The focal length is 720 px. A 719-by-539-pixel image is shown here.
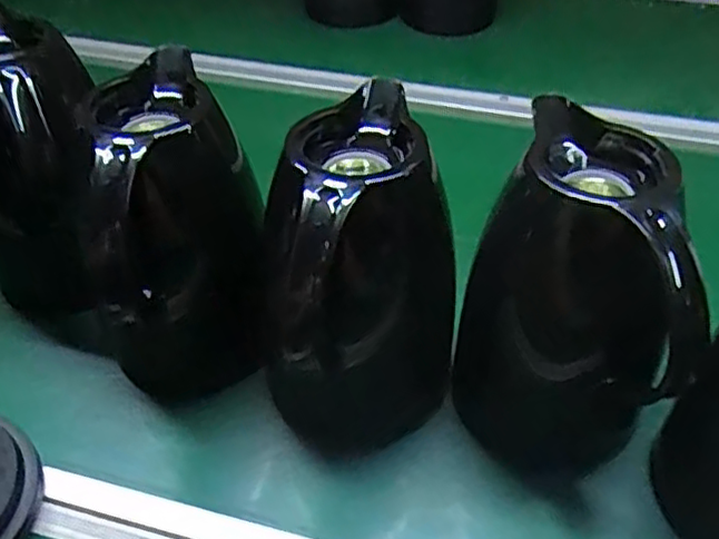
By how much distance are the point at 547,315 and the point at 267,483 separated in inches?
8.73

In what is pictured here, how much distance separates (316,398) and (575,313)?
181 millimetres

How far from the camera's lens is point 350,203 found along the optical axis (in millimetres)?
363

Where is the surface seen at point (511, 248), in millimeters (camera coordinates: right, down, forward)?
(89, -12, 422)

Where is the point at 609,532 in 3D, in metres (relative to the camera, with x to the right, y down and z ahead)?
(0.157, 0.165, 0.454)

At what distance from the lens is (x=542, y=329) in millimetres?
439

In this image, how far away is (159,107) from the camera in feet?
1.517

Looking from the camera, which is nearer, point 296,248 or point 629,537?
point 296,248

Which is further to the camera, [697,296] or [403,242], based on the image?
[403,242]

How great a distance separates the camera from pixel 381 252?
42.4 centimetres

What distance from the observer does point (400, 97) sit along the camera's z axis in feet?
1.400

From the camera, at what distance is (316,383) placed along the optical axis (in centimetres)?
48.8

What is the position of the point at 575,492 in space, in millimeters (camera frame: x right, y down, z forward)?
(138, 143, 462)

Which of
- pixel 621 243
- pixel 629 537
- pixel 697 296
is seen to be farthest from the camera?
pixel 629 537

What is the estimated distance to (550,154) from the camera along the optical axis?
0.405 m

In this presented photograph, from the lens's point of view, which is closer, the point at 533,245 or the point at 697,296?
the point at 697,296

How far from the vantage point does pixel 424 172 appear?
0.384 meters

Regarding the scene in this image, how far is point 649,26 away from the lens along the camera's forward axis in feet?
2.907

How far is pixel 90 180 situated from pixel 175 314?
16.8 centimetres

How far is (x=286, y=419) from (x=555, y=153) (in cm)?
25.0

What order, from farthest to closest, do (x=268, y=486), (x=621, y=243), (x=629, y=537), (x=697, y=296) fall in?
(x=268, y=486), (x=629, y=537), (x=621, y=243), (x=697, y=296)

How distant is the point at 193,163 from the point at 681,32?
27.31 inches

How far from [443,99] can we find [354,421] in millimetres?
351
